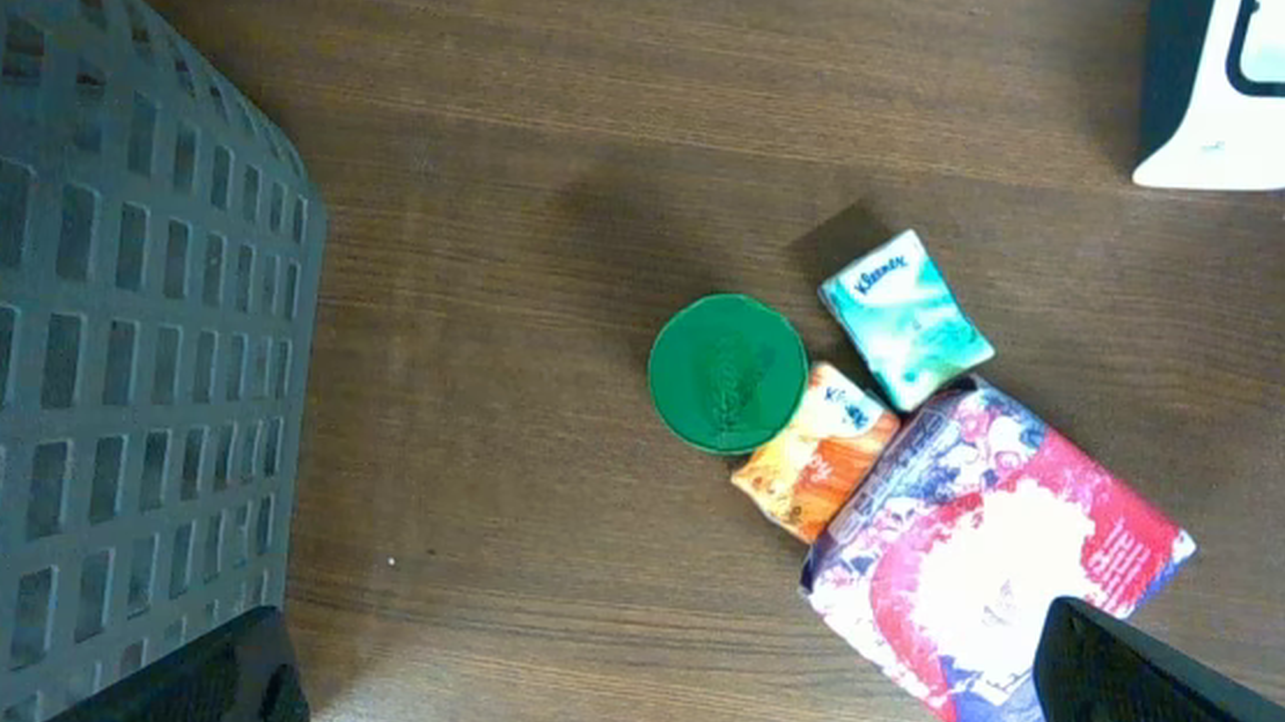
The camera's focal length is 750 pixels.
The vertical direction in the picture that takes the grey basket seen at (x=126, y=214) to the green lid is down.
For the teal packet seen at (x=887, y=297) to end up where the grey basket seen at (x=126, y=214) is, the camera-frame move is 27.9 centimeters left, 1.4 centimeters up and 12.1 centimeters back.
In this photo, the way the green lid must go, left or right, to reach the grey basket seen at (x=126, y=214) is left.
